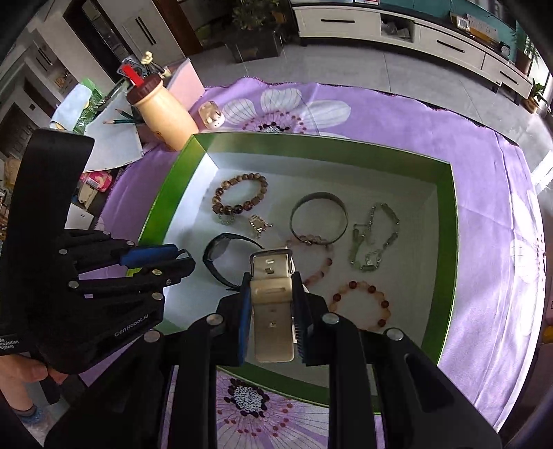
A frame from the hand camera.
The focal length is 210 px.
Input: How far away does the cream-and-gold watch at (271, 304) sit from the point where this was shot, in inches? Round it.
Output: Roughly 4 in.
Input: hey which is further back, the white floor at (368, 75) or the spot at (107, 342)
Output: The white floor at (368, 75).
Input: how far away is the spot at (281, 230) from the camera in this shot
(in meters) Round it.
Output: Roughly 0.23 m.
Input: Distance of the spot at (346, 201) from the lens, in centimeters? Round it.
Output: Roughly 22 cm.
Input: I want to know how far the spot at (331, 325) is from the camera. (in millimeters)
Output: Roughly 72 mm.
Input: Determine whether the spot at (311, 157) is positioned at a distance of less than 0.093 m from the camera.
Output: No.
